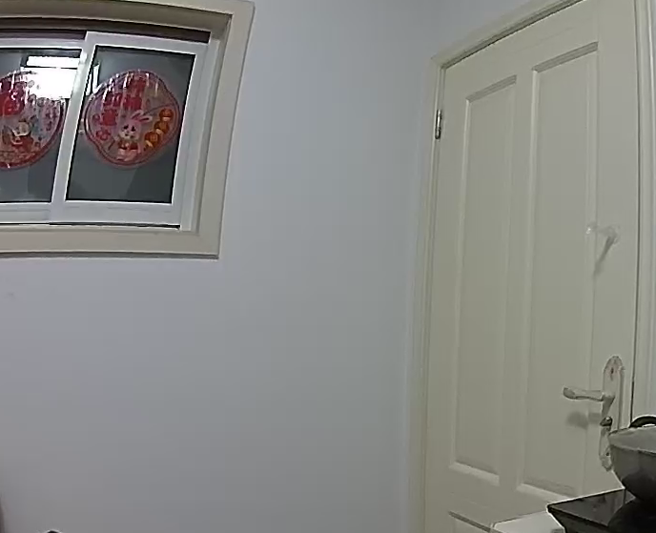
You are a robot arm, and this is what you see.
Estimate the true distance between the point at (x=80, y=235) and the point at (x=579, y=110).
1: 1.40 metres
2: 2.25 metres
1
Estimate the true distance between the point at (x=404, y=464) and the point at (x=134, y=281).
1: 0.55 metres
2: 0.28 metres
3: 2.12 metres
4: 1.08 metres
4
Estimate the true distance between the point at (x=182, y=392) and the point at (x=49, y=389).
1: 0.41 metres
2: 0.84 metres
1
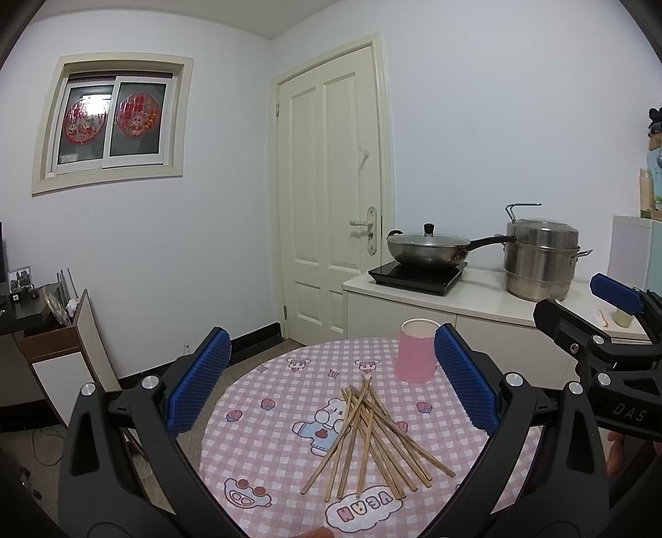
Estimate the true distance between the point at (x=253, y=408) and the point at (x=400, y=354).
1: 0.51 metres
2: 0.29 metres
2
Estimate the true distance between the point at (x=303, y=320) and the point at (x=365, y=101).
1: 2.21 metres
2: 3.23 metres
3: 1.51 metres
4: 1.04 metres
3
Estimate the true distance between the point at (x=494, y=253) and the point at (x=265, y=219).
1: 1.53 metres
2: 2.44 metres
1
